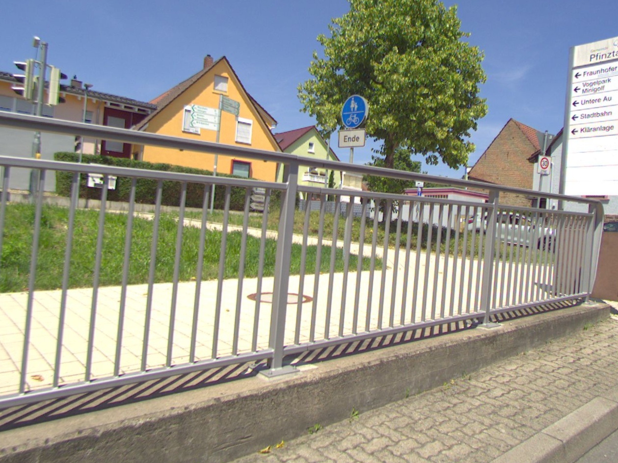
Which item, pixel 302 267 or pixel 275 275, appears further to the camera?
pixel 302 267

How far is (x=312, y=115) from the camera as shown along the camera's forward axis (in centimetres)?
1573

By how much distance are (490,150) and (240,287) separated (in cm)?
4060

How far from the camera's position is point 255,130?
1269 inches

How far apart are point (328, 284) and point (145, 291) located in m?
2.36

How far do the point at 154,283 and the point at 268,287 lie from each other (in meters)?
1.37

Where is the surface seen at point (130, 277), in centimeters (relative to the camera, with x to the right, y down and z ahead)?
(-220, 55, 613)

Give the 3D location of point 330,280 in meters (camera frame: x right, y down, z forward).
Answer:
(0.32, 0.67, 6.97)

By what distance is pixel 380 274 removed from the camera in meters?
7.81

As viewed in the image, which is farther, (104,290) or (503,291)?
(503,291)

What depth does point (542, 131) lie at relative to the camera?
52.3 feet

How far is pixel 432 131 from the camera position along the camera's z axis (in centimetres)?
1384

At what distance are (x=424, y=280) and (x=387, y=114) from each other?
6.87 meters

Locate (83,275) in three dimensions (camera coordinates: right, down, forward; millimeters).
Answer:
(-2736, 517, 6025)

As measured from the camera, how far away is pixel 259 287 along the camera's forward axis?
6124 mm

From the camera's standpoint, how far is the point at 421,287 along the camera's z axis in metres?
6.71

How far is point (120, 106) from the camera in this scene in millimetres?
30126

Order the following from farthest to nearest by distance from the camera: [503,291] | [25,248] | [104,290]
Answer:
[503,291], [25,248], [104,290]

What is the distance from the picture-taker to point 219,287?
5.99 metres

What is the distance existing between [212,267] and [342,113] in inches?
157

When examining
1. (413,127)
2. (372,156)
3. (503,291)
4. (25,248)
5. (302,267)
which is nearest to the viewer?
(25,248)

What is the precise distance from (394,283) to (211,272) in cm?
259

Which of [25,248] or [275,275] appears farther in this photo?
[275,275]
